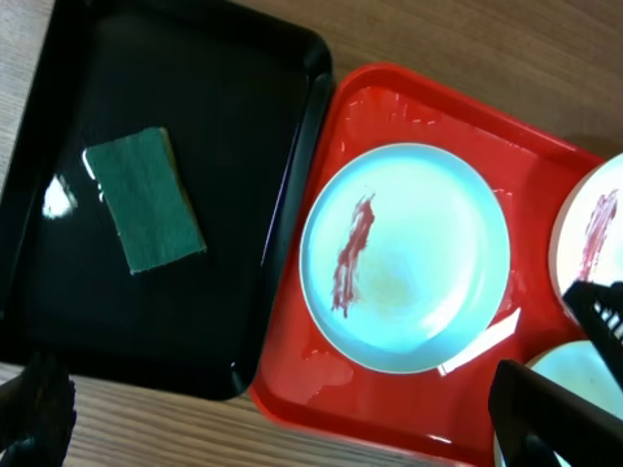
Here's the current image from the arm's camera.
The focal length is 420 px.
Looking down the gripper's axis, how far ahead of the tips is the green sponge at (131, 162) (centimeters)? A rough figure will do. 21
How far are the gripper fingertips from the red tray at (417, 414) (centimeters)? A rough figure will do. 32
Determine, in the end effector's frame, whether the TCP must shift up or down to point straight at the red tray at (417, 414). down
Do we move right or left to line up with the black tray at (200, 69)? left
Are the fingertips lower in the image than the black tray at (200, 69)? yes
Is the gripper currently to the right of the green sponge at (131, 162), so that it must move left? yes
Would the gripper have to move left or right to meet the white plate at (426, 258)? right
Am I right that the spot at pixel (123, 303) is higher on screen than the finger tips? yes
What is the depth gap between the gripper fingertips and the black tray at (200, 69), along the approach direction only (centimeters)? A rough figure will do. 27
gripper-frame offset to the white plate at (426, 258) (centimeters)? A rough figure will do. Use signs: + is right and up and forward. [12, -11, 24]
